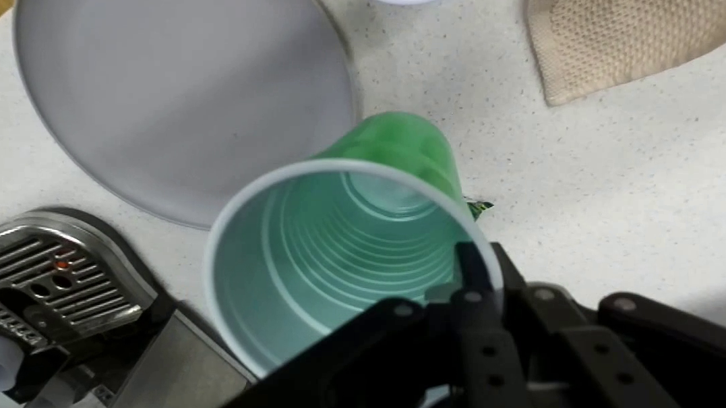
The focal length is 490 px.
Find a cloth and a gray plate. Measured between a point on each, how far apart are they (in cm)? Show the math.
Cloth: at (615, 33), depth ≈ 34.0 cm
Gray plate: at (187, 78), depth ≈ 38.8 cm
Difference across the image ≈ 31.5 cm
Depth difference = 38.8 − 34.0 = 4.8 cm
Distance = √(difference across the image² + depth difference²) = √(31.5² + 4.8²) = 31.9 cm
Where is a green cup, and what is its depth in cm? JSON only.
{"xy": [336, 233], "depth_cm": 22.2}
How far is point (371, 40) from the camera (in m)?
0.368
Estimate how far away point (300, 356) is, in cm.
10.5
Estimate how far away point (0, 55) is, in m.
0.380
